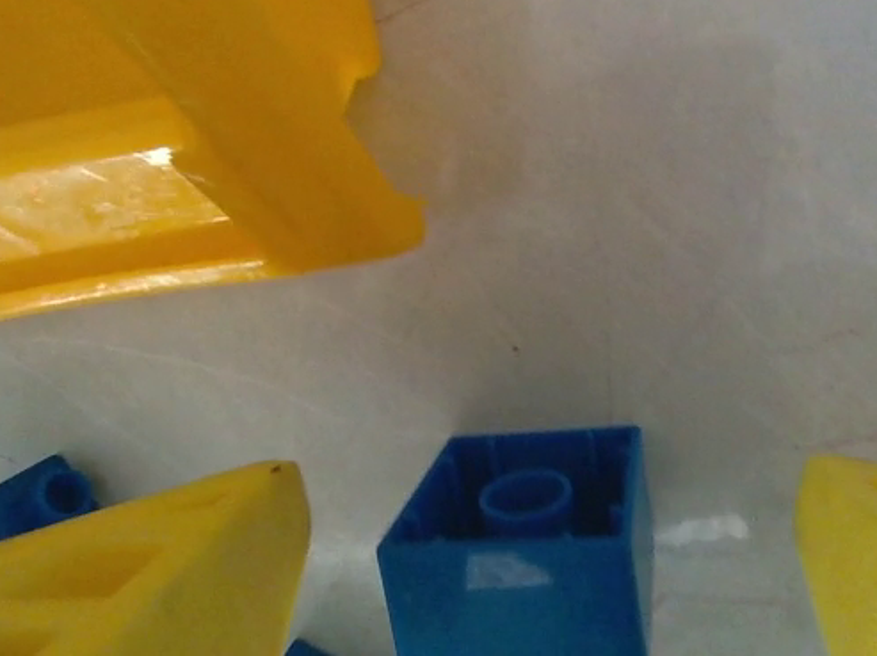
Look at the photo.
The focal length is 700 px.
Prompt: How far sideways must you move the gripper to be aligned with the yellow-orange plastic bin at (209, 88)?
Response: left: 2.7 cm

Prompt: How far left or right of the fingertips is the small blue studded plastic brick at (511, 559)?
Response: left: 0.5 cm

